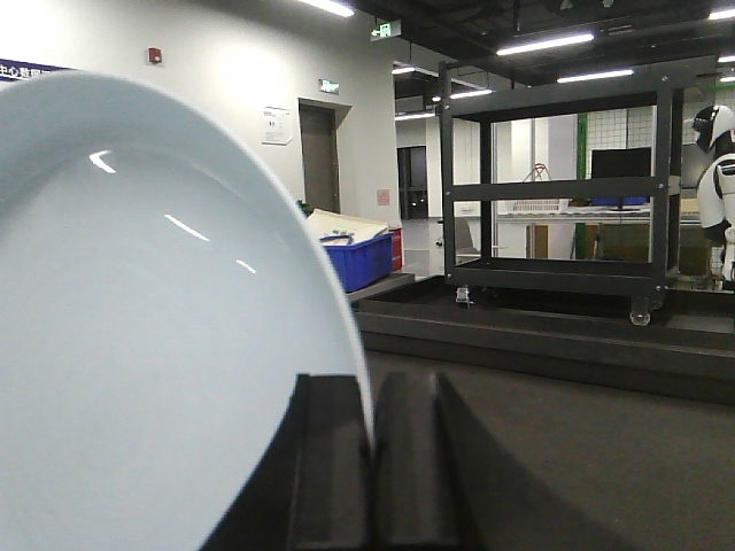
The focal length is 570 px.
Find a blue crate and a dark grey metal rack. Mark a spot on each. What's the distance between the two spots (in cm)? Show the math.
Blue crate: pixel (363, 263), depth ≈ 193.1 cm
Dark grey metal rack: pixel (636, 280), depth ≈ 155.5 cm
Offset in the image plane ≈ 74.5 cm
Depth offset = 193.1 - 155.5 = 37.6 cm
Straight-line distance = √(offset in the image plane² + depth offset²) = √(74.5² + 37.6²) = 83.5 cm
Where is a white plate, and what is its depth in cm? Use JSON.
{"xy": [169, 292], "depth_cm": 16.1}
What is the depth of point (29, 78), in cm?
15.3
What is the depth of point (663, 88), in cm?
143.3
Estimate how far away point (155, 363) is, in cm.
16.0
